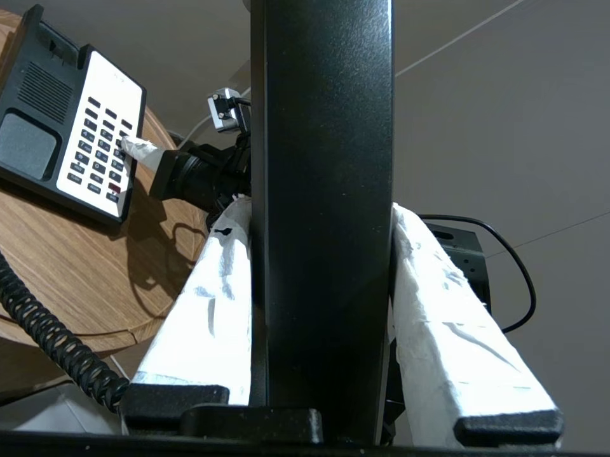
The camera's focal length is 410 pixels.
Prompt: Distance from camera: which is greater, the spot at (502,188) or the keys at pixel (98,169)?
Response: The spot at (502,188).

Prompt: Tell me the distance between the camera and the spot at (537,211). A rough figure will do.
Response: 37in.

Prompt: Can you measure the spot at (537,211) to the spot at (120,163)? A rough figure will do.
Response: 34in.

